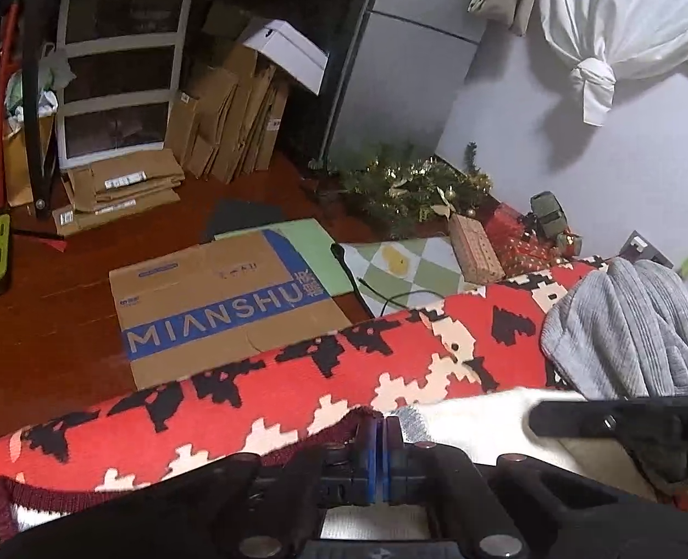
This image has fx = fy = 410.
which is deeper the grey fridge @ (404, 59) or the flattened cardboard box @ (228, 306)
grey fridge
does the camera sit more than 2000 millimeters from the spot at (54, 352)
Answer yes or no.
no
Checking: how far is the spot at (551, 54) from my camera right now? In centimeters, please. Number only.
113.2
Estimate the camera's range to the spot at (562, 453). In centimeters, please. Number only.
17.6
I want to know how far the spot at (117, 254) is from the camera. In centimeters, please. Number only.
92.3
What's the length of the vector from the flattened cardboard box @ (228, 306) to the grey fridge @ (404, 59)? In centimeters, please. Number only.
98.2
